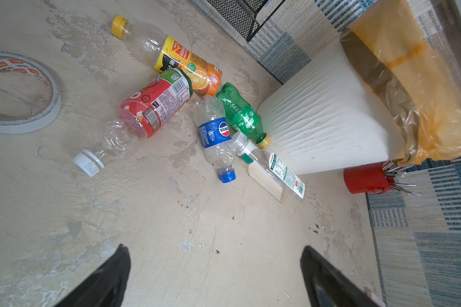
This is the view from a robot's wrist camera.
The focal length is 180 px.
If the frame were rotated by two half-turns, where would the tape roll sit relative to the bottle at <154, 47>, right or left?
left
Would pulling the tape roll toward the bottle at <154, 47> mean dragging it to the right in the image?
yes
